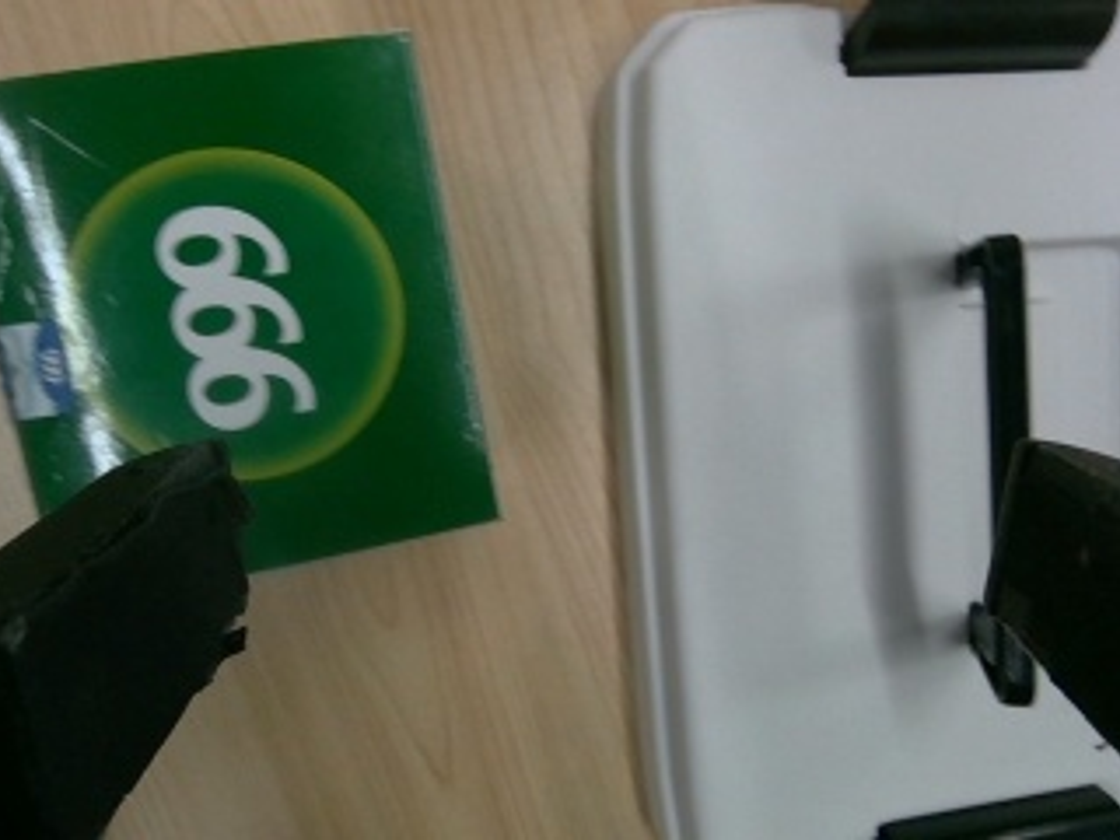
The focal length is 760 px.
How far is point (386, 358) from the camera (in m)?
0.128
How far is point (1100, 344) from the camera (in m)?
0.213
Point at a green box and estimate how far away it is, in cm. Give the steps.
Pixel: (201, 194)
Edge pixels: (167, 60), (263, 566)
Span in the image = √((263 - 167)² + (566 - 60)²) = 515 px
Actual span ≈ 8.3 cm
Depth = focal length · actual span / span in the image = 760 · 8.3 / 515 = 12.2 cm
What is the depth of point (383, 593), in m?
0.207
